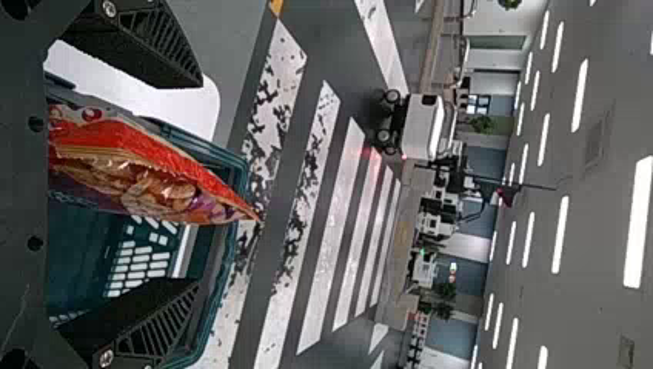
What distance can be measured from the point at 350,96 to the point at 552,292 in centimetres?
470.1

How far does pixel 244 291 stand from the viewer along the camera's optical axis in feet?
6.62

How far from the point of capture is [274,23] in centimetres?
183.8

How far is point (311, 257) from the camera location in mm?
2908

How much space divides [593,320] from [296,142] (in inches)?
154.93

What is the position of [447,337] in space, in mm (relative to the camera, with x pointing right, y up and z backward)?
(4695, -6033, -12916)

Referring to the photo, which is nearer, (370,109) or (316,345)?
(316,345)

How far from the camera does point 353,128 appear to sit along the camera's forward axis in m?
3.33

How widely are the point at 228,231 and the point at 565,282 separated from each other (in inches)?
227.78

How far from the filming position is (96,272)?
36.8 cm

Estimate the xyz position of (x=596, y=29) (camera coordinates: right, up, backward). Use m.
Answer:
(4.467, 2.540, -5.476)

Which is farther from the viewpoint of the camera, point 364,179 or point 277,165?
point 364,179

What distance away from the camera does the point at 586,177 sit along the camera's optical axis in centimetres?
468.3

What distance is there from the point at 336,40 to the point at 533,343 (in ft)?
19.84

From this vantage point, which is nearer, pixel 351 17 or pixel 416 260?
pixel 351 17

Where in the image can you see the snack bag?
[147,168]

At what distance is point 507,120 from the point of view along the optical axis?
13.50m

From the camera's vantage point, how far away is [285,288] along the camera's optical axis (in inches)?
100.17

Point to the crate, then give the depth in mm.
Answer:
(224, 254), 326 mm
